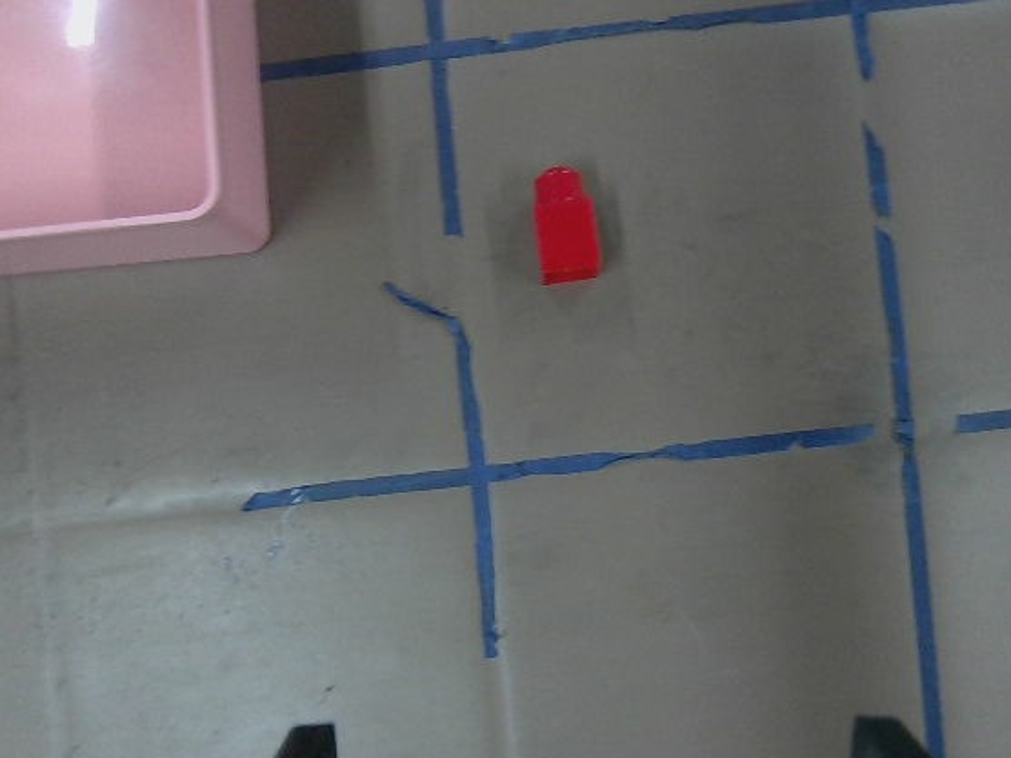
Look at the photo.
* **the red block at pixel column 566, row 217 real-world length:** 61 mm
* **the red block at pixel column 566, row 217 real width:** 30 mm
